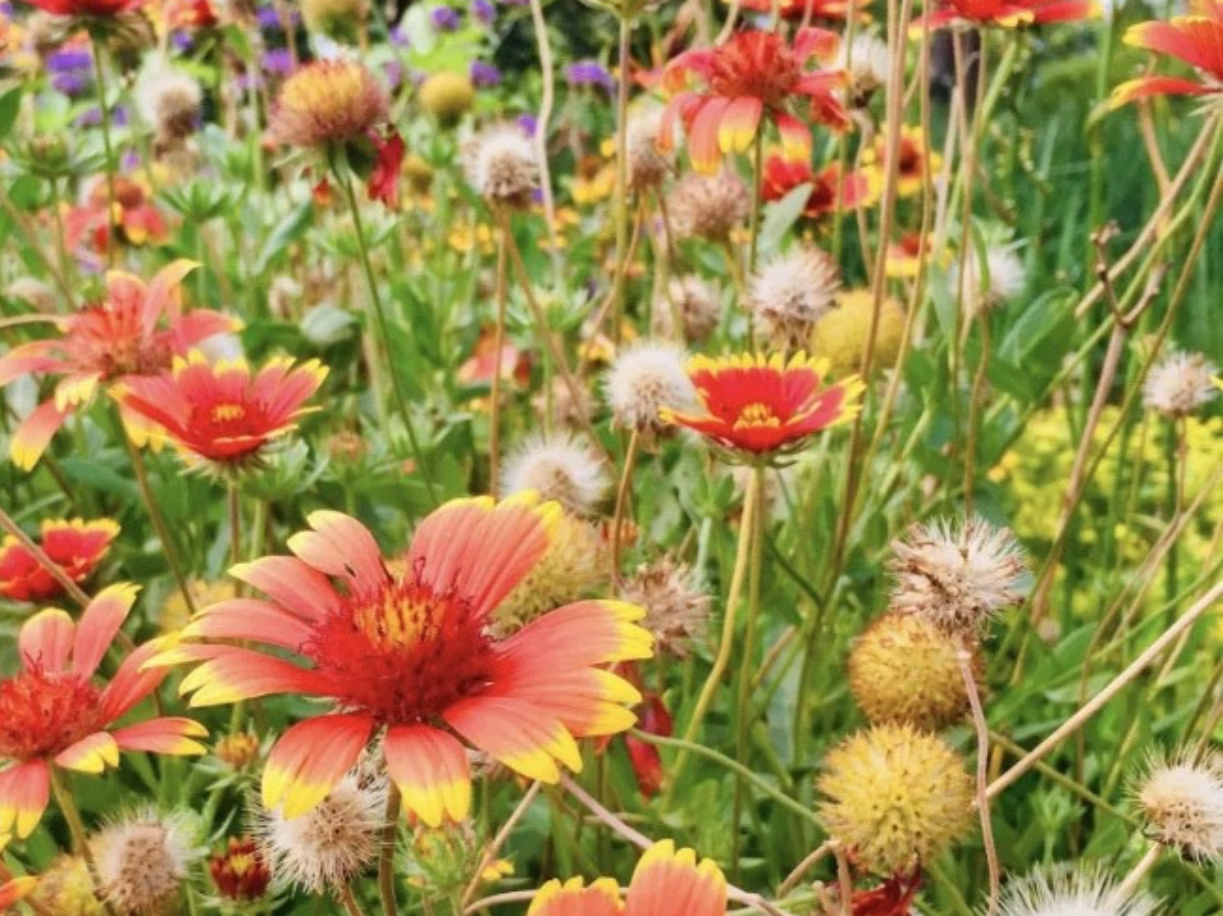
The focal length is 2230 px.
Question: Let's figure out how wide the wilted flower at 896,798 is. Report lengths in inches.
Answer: 0.9 inches.

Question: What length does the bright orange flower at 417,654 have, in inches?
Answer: 2.6 inches.

